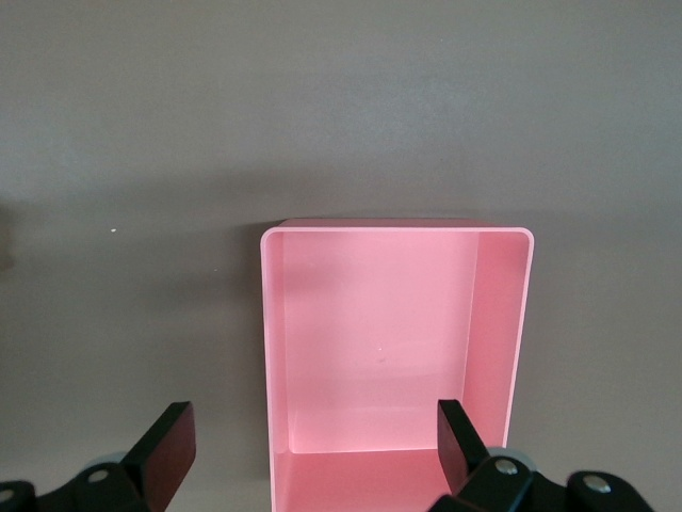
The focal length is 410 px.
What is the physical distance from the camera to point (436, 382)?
1.661 ft

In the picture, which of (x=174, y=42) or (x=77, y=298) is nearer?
(x=174, y=42)

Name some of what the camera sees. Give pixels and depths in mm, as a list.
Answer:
- bin [501,341]: 417 mm

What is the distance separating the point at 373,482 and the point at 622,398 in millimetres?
339

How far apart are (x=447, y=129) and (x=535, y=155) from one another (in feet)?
0.334

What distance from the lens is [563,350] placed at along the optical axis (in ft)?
1.654

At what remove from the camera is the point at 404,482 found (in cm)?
48.2

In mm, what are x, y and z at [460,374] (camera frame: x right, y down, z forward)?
(144, 144, 506)

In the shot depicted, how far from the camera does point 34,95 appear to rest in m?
0.395

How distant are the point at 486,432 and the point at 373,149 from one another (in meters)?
0.332

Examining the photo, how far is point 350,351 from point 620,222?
344 mm

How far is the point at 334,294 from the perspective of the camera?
468 mm

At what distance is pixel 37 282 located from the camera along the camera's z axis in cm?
44.2

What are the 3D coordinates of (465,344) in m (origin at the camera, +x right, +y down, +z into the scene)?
(0.146, 0.104, 0.495)

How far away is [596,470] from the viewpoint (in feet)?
1.822

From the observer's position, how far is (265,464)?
20.44 inches

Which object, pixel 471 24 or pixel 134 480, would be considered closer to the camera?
pixel 134 480

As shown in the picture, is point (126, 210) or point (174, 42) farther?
point (126, 210)
